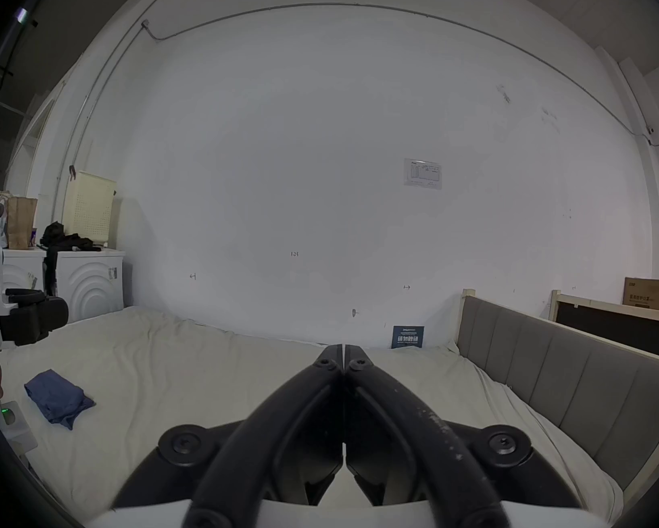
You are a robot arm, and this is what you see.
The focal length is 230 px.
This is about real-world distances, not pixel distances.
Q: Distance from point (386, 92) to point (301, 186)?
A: around 81.0 centimetres
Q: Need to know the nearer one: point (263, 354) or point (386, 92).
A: point (263, 354)
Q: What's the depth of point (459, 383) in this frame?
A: around 70.0 centimetres
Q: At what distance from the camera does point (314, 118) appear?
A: around 116.9 centimetres
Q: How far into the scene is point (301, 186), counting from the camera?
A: around 119.4 centimetres
